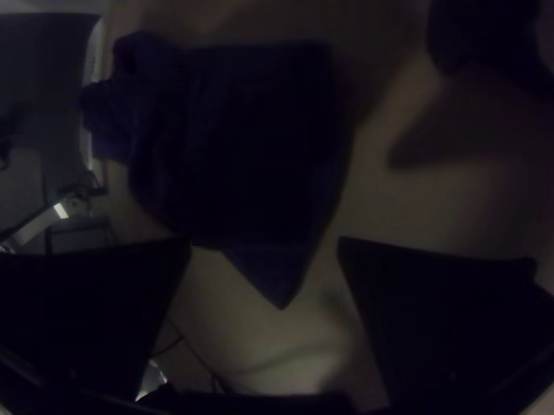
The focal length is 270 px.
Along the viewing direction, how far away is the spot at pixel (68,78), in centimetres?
92.4 centimetres
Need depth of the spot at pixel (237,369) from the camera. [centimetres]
27.6 centimetres
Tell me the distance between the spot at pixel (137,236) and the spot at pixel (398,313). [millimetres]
473 millimetres
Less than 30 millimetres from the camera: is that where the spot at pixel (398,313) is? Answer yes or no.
no
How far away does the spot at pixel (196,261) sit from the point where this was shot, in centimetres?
28.2 centimetres
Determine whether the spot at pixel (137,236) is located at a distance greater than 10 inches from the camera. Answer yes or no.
yes
